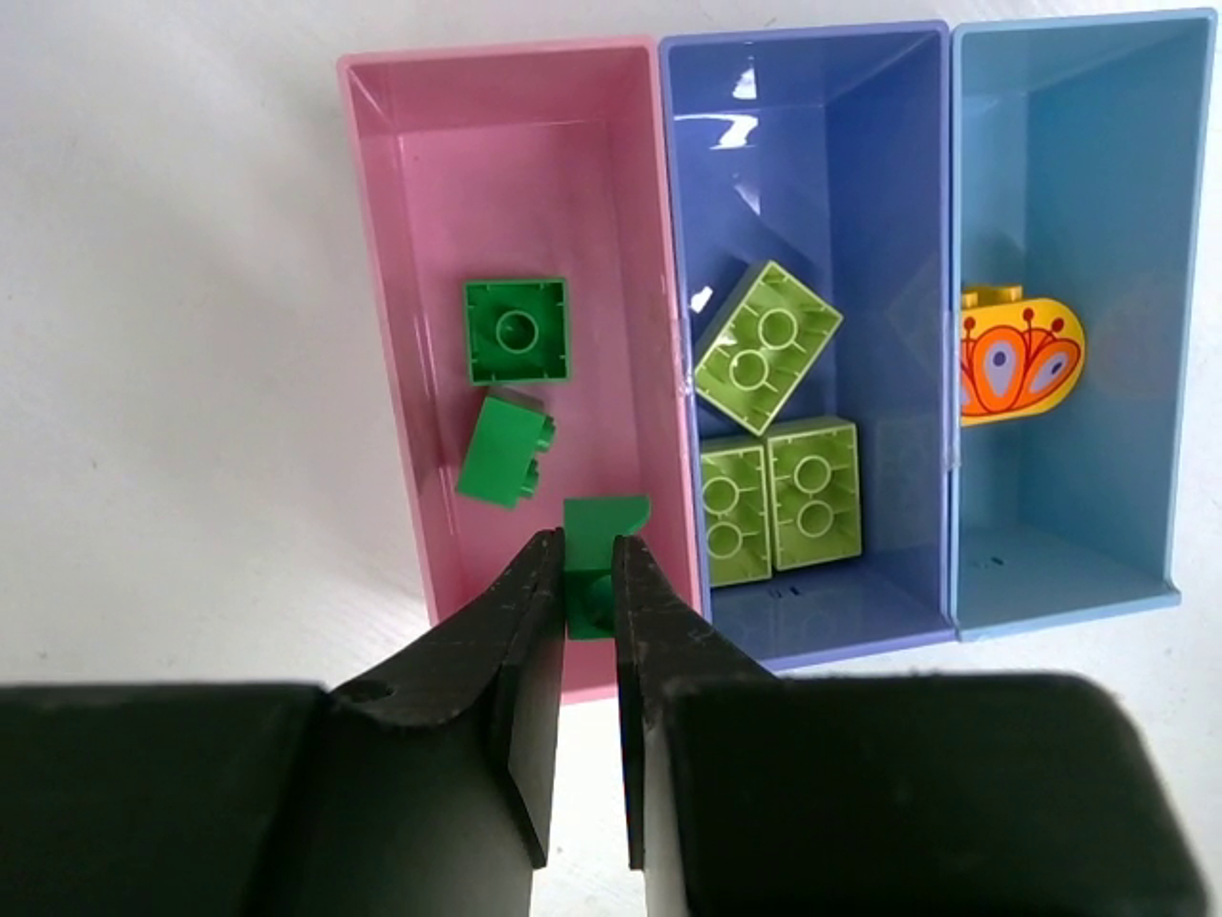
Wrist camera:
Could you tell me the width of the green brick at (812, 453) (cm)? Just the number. 3.1
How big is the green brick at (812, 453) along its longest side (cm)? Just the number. 5.0
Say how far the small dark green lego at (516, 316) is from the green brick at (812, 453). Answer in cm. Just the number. 10.9
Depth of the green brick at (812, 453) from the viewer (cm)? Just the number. 25.4
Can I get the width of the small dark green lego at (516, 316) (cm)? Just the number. 3.1
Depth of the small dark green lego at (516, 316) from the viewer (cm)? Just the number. 23.3
